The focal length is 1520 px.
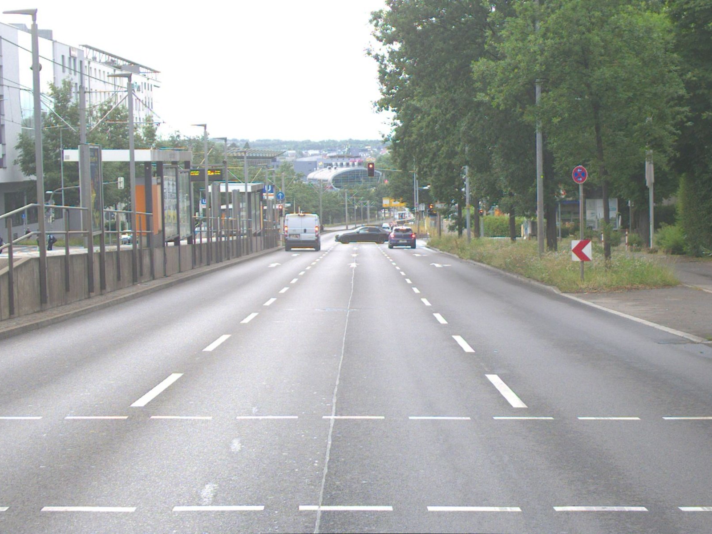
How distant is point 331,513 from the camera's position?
8392 millimetres

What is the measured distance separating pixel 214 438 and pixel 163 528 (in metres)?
3.47

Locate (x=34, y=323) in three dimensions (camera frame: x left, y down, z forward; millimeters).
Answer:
(4817, 835, 22894)

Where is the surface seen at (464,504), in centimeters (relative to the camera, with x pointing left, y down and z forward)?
(-61, 133, 860)

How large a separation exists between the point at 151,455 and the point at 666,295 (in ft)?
81.5

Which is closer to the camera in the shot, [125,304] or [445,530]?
[445,530]

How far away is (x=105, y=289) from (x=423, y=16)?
17.6m

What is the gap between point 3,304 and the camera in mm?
22931

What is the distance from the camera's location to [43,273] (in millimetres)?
25716

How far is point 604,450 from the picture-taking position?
10994 mm

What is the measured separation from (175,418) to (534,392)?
388 cm

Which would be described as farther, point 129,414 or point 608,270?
point 608,270

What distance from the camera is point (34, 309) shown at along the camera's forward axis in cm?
2495

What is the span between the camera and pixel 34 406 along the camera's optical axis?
13.3 m

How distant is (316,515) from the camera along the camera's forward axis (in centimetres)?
829

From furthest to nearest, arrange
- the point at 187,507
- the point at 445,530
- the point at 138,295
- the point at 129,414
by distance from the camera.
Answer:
the point at 138,295
the point at 129,414
the point at 187,507
the point at 445,530

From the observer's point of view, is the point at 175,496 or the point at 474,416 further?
the point at 474,416

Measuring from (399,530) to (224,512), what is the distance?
1.06 metres

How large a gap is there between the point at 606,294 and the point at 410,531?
27058 millimetres

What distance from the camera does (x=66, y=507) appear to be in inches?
339

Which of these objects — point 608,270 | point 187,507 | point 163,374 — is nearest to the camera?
point 187,507

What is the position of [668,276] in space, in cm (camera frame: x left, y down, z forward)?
(-767, 22, 3736)

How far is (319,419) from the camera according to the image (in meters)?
12.5
